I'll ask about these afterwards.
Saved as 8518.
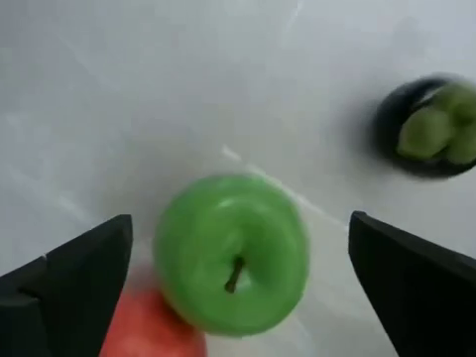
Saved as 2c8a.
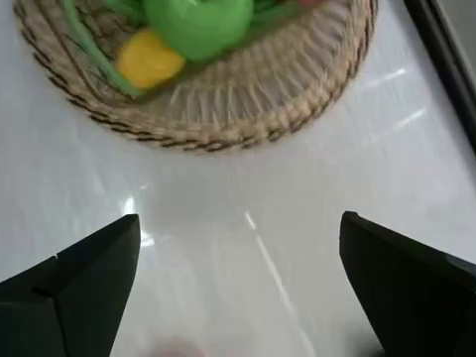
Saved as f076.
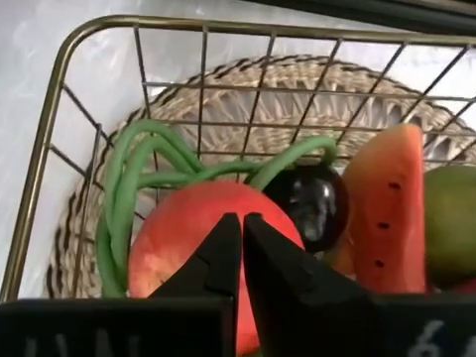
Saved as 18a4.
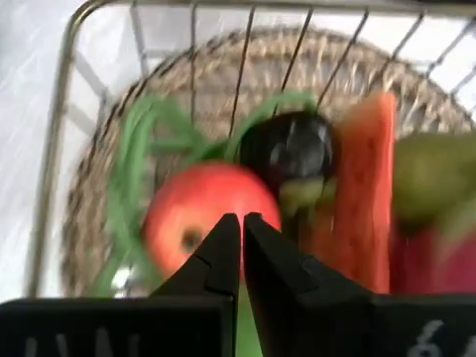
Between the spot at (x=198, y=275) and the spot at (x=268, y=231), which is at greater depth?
spot at (x=268, y=231)
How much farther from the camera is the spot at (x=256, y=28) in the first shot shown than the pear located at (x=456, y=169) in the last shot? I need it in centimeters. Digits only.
4.0
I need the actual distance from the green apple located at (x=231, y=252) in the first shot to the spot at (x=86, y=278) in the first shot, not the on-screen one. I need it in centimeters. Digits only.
7.7
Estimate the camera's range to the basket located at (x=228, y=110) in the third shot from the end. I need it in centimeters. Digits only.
31.8
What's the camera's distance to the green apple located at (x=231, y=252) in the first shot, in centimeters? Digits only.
14.2
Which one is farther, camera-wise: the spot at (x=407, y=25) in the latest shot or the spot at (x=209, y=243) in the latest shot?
spot at (x=407, y=25) in the latest shot
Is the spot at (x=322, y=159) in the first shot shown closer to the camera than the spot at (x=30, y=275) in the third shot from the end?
Nope.
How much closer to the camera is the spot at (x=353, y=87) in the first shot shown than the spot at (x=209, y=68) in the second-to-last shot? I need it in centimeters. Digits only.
3.5
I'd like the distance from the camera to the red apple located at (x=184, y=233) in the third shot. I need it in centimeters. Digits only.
12.7
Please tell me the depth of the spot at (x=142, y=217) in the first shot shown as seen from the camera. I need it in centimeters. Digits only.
20.3
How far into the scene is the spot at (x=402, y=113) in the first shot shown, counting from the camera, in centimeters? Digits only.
18.9
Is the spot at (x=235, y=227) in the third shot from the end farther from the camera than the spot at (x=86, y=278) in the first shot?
Yep.
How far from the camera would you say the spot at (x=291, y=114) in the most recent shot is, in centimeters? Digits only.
17.1
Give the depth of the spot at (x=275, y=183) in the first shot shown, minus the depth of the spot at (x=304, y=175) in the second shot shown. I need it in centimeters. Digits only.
-11.3
